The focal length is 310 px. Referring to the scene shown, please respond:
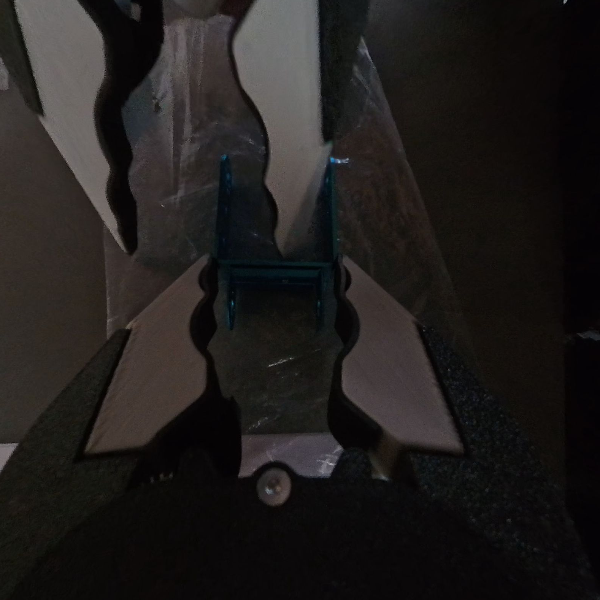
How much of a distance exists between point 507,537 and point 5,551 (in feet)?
0.259

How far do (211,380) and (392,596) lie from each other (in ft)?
0.163

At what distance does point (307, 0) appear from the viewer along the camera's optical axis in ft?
0.249

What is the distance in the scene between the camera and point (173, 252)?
15.8cm

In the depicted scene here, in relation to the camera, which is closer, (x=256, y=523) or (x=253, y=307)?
(x=256, y=523)

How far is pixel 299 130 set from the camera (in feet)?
0.321

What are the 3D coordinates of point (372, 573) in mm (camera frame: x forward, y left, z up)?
(45, -10, -38)

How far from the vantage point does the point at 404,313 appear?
0.101 metres

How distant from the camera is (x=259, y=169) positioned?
0.568 feet

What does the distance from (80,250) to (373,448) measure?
0.554 feet

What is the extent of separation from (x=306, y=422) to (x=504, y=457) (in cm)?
9.1

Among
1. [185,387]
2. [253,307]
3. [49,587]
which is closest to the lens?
[49,587]

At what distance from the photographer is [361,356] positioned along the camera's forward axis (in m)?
0.084

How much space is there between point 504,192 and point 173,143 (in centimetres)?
19.4

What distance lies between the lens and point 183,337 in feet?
0.282

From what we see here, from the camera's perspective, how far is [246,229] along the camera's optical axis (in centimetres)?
16.4

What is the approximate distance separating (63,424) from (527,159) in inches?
9.77

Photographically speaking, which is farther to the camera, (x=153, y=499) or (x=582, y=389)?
(x=582, y=389)

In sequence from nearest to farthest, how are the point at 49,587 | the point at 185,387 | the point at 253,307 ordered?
1. the point at 49,587
2. the point at 185,387
3. the point at 253,307

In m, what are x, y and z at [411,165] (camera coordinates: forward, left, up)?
(0.182, -0.064, 0.080)

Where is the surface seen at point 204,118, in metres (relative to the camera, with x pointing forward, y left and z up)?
(0.179, 0.060, 0.112)

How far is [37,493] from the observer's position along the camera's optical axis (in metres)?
0.052
